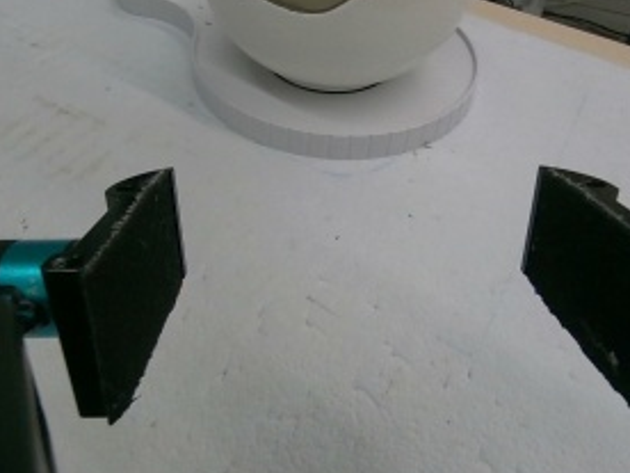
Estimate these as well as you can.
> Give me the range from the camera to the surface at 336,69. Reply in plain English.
The surface at 336,69 is at a depth of 8.9 in.
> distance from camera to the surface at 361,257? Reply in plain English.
The depth at the surface at 361,257 is 8.2 in.
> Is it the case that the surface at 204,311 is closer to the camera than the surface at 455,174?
yes
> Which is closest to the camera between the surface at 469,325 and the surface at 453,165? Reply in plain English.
Checking the surface at 469,325 against the surface at 453,165, the one with less depth is the surface at 469,325.
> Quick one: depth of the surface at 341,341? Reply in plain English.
The image puts the surface at 341,341 at a depth of 7.1 in.
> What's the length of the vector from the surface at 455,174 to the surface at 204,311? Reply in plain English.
The segment joining the surface at 455,174 and the surface at 204,311 has a length of 5.4 in.
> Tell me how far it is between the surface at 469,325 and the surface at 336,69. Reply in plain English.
The estimated distance from the surface at 336,69 to the surface at 469,325 is 5.0 in.
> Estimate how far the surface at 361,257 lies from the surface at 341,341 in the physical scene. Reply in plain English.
Between the surface at 341,341 and the surface at 361,257, the distance is 1.6 in.
